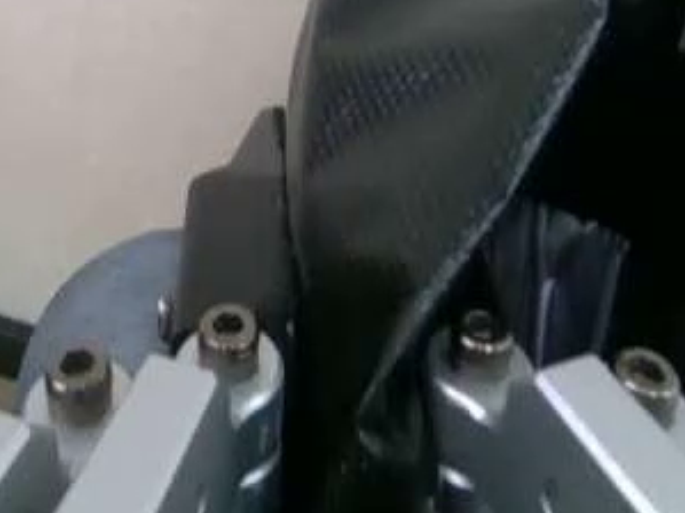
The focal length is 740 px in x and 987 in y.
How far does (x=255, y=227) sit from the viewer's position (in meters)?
0.106

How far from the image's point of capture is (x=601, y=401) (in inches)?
3.14

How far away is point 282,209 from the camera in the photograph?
109mm

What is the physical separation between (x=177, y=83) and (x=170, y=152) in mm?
39

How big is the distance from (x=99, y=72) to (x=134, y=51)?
0.023 m

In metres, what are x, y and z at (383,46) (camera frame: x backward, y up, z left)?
(-0.100, 0.021, -0.005)

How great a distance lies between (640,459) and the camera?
0.242ft

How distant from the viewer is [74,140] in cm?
43.0

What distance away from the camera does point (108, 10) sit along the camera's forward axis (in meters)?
0.385

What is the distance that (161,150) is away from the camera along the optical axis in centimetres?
44.0

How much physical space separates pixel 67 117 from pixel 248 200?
349 millimetres

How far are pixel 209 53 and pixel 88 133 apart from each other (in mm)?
86

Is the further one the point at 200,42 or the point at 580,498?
the point at 200,42

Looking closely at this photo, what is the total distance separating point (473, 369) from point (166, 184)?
1.261ft

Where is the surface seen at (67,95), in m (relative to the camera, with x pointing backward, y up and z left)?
(-0.412, 0.070, 0.160)

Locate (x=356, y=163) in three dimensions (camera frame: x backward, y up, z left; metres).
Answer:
(-0.100, 0.009, -0.002)

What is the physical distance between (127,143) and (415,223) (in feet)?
1.222

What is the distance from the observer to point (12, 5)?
0.378 meters

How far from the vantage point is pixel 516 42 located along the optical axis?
0.310 ft
